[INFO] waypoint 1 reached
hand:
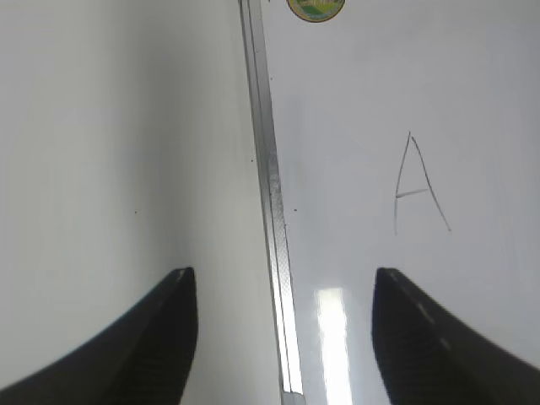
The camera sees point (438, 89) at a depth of 376mm.
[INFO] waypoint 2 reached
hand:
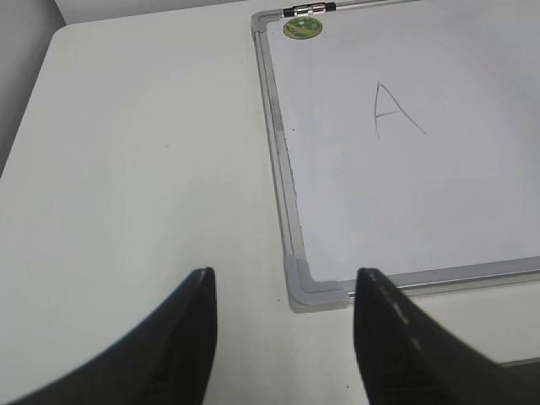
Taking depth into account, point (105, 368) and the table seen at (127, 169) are 408mm apart.
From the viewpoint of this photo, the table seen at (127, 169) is 456mm away.
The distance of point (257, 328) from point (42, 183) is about 289mm.
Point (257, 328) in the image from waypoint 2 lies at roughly 335mm from the camera.
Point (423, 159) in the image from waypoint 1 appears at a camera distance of 374mm.
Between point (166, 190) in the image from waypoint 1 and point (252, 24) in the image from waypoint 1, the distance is 169mm.
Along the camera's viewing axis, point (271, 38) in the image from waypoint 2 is 571mm out.
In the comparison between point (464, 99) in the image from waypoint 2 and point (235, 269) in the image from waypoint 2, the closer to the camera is point (235, 269) in the image from waypoint 2.
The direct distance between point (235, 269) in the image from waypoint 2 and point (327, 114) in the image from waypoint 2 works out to 209mm.
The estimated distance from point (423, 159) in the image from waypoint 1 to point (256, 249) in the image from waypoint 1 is 170mm.
